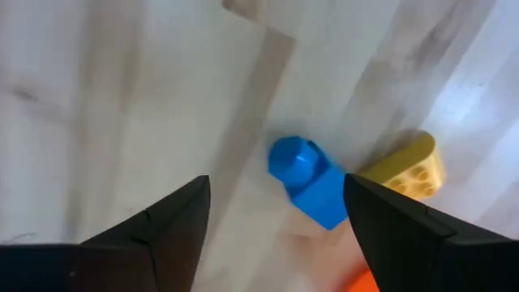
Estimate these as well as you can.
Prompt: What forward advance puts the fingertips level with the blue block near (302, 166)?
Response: Still 3.5 centimeters.

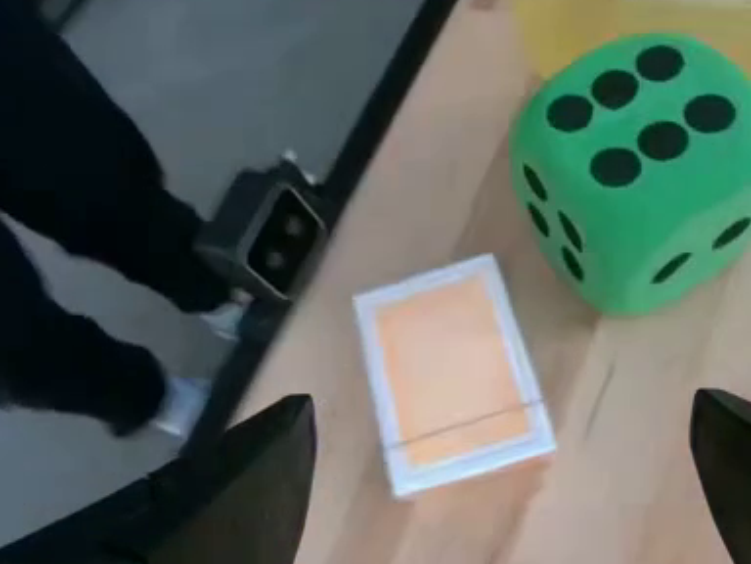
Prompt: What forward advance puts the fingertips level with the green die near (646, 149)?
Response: Still 12.7 centimeters.

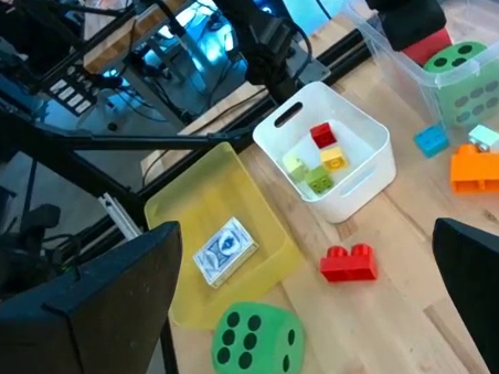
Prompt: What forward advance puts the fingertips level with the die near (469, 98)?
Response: Still 33.1 centimeters.

